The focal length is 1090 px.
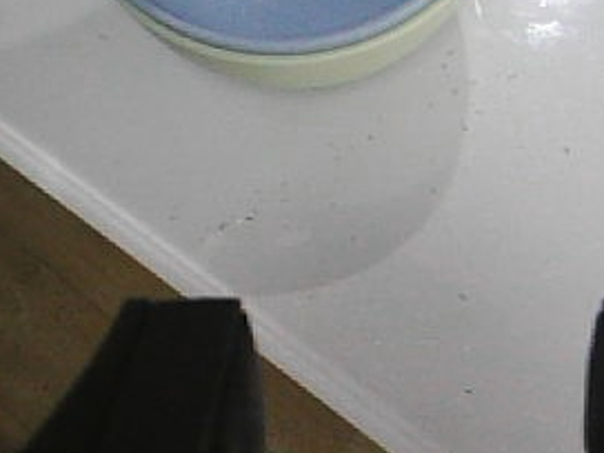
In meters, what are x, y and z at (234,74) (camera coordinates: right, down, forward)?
(-0.022, -0.049, 0.350)

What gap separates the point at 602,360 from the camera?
10.7cm

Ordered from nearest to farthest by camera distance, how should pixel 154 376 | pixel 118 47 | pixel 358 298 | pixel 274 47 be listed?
pixel 154 376
pixel 274 47
pixel 358 298
pixel 118 47

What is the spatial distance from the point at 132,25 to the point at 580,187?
0.553ft

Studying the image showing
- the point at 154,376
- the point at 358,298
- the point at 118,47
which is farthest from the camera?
the point at 118,47

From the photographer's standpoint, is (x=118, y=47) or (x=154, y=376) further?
(x=118, y=47)

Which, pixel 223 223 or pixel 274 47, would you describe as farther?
pixel 223 223

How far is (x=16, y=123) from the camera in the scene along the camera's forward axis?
385mm

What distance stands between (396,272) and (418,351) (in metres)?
0.03

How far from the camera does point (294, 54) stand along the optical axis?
1.053 ft

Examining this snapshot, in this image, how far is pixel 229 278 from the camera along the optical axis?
35.7 centimetres

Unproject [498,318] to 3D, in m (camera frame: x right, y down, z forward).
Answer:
(0.062, 0.029, 0.345)

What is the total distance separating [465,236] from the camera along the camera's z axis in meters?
0.35

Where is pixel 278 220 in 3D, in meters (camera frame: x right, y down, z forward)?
(-0.008, -0.002, 0.363)

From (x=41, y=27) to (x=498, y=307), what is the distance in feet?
0.62

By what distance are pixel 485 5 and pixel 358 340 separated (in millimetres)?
129

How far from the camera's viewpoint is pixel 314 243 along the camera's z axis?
1.178ft

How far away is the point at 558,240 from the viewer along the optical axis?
1.152ft

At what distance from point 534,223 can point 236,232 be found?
97 mm

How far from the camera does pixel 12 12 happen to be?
400 mm

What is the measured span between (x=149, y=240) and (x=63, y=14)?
94 mm

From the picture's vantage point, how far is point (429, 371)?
0.34 meters

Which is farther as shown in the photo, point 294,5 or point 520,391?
point 294,5
